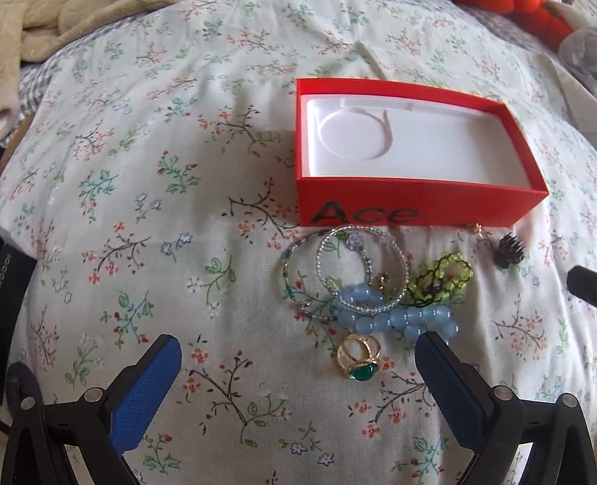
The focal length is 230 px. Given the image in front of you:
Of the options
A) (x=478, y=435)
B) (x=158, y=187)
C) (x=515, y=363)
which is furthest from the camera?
(x=158, y=187)

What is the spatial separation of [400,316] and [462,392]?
95 millimetres

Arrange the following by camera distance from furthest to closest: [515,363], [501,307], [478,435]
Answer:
[501,307] → [515,363] → [478,435]

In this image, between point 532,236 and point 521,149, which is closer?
point 521,149

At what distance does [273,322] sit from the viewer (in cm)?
16.6

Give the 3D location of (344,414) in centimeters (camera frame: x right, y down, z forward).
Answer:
(2.7, 9.7, 14.1)

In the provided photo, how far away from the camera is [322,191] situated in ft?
0.49

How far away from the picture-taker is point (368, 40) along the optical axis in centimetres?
30.2

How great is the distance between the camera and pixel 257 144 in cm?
21.1

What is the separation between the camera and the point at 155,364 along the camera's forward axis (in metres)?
0.08

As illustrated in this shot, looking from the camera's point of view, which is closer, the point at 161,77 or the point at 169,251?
the point at 169,251

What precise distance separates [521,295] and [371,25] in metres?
0.40

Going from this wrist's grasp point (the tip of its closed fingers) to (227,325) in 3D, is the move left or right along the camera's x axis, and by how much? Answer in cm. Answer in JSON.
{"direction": "left", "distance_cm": 4.5}

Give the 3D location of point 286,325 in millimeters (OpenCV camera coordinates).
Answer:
(-8, 46, 166)

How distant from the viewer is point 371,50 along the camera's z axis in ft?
0.93

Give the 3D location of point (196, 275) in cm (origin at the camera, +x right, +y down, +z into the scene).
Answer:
(-6.8, 1.6, 17.3)

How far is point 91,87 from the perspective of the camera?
0.945ft

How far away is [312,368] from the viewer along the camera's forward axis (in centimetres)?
15.4

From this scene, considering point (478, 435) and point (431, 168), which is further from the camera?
point (431, 168)

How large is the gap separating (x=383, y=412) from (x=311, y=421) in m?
0.04

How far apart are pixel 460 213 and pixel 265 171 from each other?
5.82 inches

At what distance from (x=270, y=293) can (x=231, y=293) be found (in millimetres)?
26

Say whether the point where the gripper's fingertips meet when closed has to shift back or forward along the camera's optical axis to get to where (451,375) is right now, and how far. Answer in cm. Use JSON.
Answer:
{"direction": "back", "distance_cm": 5.7}

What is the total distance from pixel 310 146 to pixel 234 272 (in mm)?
96

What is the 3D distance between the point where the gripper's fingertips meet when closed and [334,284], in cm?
5.2

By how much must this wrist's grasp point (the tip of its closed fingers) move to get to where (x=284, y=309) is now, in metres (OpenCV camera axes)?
(-0.009, 0.002, 0.039)

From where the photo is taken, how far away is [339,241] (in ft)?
0.61
